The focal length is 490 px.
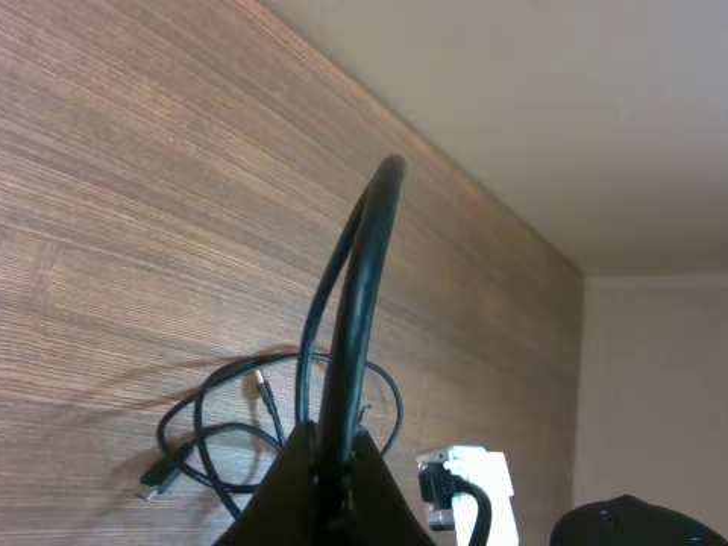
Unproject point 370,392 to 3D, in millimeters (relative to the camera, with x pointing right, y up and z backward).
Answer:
(7, -129, -535)

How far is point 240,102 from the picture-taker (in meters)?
0.44

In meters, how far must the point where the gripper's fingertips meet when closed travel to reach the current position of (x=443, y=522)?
0.18

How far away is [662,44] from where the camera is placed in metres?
0.45

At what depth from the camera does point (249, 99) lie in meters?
0.45

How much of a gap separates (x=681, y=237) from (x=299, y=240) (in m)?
0.63

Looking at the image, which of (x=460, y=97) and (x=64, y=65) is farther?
(x=460, y=97)

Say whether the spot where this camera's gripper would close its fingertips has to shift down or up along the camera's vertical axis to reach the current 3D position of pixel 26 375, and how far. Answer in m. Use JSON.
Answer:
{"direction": "down", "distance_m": 0.032}

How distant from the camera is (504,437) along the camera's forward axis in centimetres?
73.5

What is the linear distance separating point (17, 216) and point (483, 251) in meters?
0.58

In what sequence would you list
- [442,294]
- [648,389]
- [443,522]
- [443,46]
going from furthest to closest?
[648,389] > [442,294] > [443,46] > [443,522]

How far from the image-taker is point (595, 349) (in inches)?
37.64

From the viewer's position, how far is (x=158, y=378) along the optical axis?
1.198 feet

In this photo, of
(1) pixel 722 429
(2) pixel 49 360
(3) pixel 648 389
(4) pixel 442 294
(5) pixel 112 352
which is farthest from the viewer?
(3) pixel 648 389

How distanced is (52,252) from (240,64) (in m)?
0.24

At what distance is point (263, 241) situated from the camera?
446mm

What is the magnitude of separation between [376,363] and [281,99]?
11.52 inches

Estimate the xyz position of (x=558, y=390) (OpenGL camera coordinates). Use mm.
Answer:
(342, -207, -886)

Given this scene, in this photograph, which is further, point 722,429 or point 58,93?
point 722,429

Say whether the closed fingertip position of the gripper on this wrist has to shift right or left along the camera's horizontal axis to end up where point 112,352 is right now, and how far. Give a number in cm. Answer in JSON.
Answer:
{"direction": "left", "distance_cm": 17.4}

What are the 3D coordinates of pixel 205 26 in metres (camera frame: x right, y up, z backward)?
(-0.137, 0.213, -0.416)

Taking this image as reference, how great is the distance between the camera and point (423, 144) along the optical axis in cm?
63.9

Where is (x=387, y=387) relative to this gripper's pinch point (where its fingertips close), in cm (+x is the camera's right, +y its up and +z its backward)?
(3.3, -9.4, -46.0)

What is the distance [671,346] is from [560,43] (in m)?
0.64

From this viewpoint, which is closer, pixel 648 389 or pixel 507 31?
pixel 507 31

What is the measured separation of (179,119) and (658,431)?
34.50 inches

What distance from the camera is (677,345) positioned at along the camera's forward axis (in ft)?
2.86
